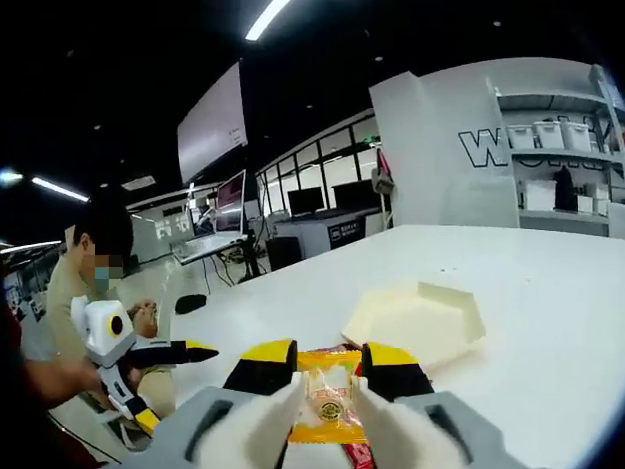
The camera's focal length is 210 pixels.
### When you look at this picture and think about how far things are from the camera, which would you say is nearer, the spot at (403,391) or the spot at (452,145)?
spot at (403,391)

### Checking: how far is the spot at (429,185) from my camera right now? Measure in centimetres. Leave out the unit.
230

### Between the spot at (433,86) and the spot at (339,174), what's the distance? Measure in centimetres. Leave out the unit.
263

### The spot at (452,145) to the spot at (429,185), how far? Measure in centimetres. Leave out the unit.
62

### Is the spot at (289,231) or is the spot at (339,174) the farther one from the camera?
spot at (339,174)

